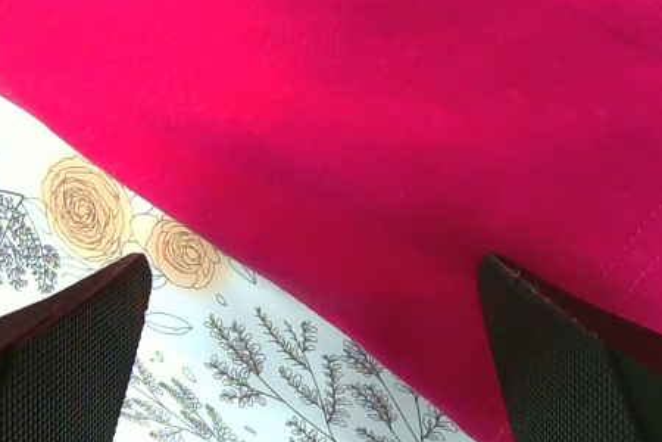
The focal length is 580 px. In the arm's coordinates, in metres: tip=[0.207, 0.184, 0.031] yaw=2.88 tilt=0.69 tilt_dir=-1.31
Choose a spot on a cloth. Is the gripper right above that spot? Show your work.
Cloth: pixel (384, 59)
Where the gripper would land: (335, 244)
Error right in the picture ~ 0.012 m
Error up in the picture ~ 0.051 m
Picture right, in the arm's axes = (cos(yaw), sin(yaw)) = (cos(2.88), sin(2.88)) = (-0.966, 0.259)
Picture up, in the arm's axes = (-sin(yaw), cos(yaw)) = (-0.259, -0.966)
Move = error right * picture right + error up * picture up = 0.012 * (-0.966, 0.259) + 0.051 * (-0.259, -0.966) = (-0.025, -0.046) m
Goal = tip + move = (0.207, 0.184) + (-0.025, -0.046) = (0.182, 0.138) m
Distance to move = sqrt((-0.025)**2 + (-0.046)**2) = 0.052 m
Lined up (within 0.02 m)? 0.052 >= 0.02, so no
